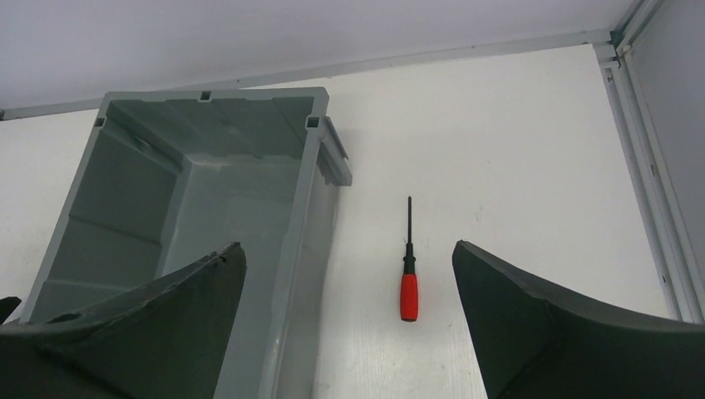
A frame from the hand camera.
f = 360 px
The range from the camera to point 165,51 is 57.1 centimeters.
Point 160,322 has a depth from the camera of 8.2 centimeters.
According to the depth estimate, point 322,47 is 57.0 centimeters from the camera.
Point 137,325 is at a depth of 7.4 centimeters.
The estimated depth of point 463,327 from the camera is 43.4 centimeters.
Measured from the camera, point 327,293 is 47.9 centimeters away.
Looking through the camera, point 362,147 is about 53.9 centimeters away.
